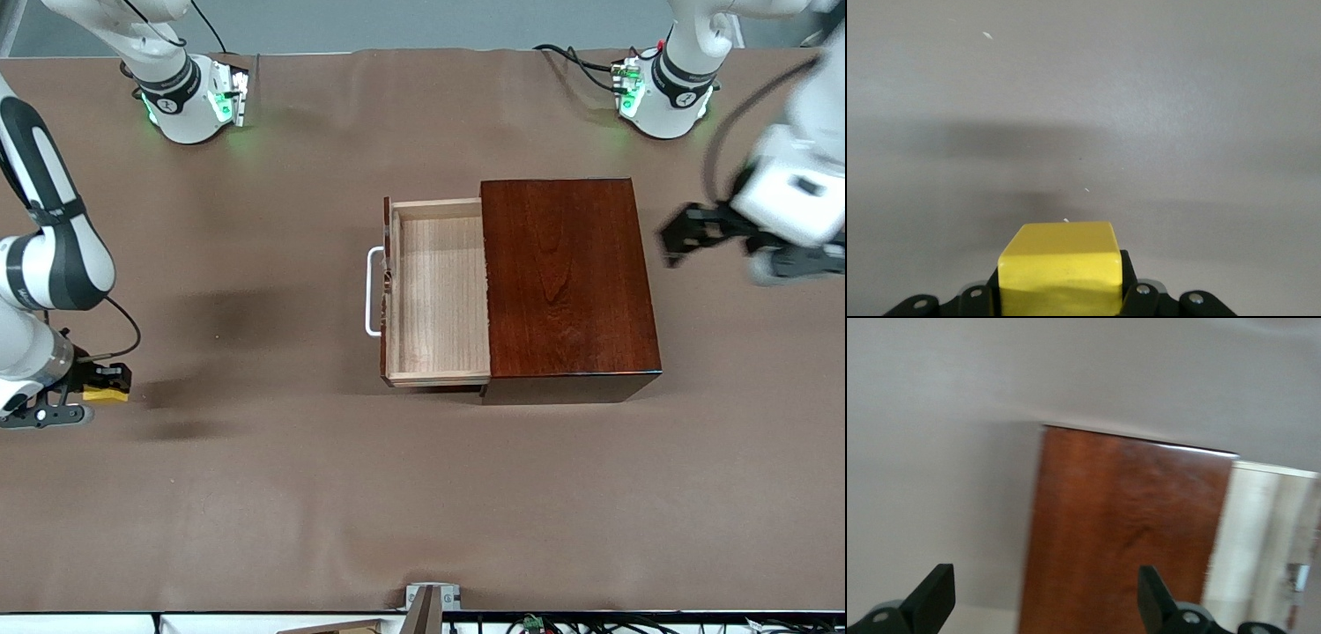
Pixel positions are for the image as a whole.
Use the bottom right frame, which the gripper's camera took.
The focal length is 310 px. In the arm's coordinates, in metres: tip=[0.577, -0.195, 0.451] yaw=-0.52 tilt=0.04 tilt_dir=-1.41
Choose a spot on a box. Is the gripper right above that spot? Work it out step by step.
Box: at (1128, 556)
Spot straight below the gripper: (1053, 489)
Gap right in the image ~ 0.100 m
Gap up in the image ~ -0.097 m
Image right, in the arm's axes = (cos(yaw), sin(yaw)) = (cos(-0.52), sin(-0.52)) = (0.868, -0.497)
Image up, in the arm's axes = (-sin(yaw), cos(yaw)) = (0.497, 0.868)
Move = gap right * image right + gap up * image up = 0.100 * (0.868, -0.497) + (-0.097) * (0.497, 0.868) = (0.039, -0.134) m
New position = tip + move = (0.577, -0.195) + (0.039, -0.134) = (0.616, -0.329) m
Distance to move = sqrt(0.039**2 + (-0.134)**2) = 0.140 m
Lined up (within 0.02 m)? 0.140 >= 0.02, so no
